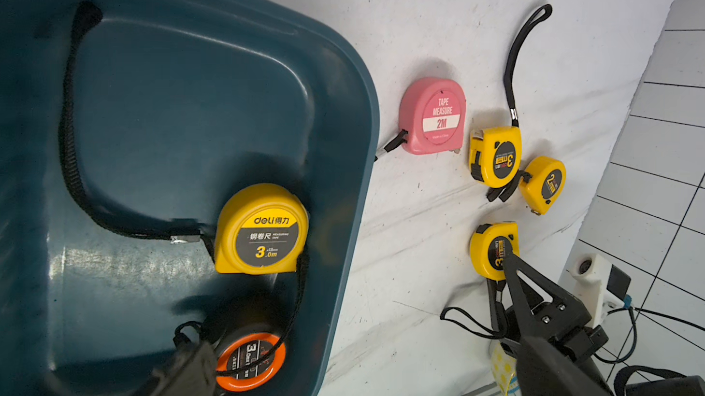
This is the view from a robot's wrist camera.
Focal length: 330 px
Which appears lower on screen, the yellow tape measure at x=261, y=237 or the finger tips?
The finger tips.
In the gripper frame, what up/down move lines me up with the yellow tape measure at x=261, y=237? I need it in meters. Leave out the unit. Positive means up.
-0.039
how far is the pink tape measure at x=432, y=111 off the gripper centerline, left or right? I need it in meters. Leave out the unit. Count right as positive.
0.064
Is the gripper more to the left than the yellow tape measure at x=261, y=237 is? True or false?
False.
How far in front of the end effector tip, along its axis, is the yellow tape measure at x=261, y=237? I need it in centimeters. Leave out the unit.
9.9
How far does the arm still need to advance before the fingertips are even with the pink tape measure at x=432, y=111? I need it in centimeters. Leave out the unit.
18.7
